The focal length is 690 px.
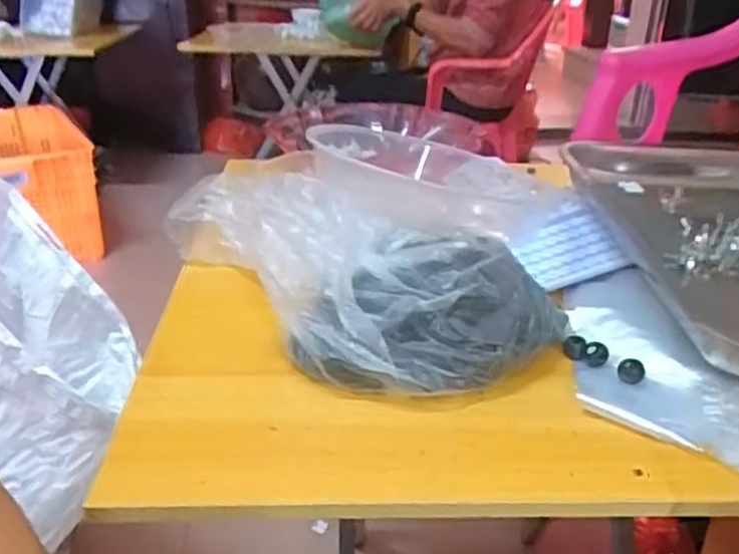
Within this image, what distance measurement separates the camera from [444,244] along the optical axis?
493mm

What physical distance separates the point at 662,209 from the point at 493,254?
0.265 meters

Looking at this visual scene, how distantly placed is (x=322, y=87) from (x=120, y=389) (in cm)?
202.8

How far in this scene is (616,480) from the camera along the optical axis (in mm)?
397

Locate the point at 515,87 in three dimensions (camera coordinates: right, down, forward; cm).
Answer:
(40.1, -52.0, 191.1)

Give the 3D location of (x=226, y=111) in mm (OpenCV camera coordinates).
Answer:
(-555, -641, 2690)

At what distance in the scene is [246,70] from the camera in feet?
8.223

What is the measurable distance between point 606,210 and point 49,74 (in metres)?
1.856

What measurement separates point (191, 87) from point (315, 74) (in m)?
0.449

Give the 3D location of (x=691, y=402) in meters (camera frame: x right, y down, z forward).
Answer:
(0.207, 0.081, 0.449)

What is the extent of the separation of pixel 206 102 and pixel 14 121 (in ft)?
2.558

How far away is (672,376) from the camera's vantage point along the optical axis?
0.471m

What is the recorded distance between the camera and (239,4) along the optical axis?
8.625ft

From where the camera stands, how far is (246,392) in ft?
1.501

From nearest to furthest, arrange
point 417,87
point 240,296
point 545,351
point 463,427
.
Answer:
1. point 463,427
2. point 545,351
3. point 240,296
4. point 417,87

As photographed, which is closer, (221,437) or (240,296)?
(221,437)

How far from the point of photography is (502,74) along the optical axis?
192.7 cm

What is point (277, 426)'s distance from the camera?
16.90 inches

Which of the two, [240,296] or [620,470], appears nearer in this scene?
[620,470]

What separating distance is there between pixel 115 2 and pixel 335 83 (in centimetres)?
77.4

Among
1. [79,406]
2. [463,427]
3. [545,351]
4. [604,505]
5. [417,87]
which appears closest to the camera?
[604,505]

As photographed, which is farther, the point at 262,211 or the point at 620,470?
the point at 262,211

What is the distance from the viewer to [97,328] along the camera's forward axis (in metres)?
0.743
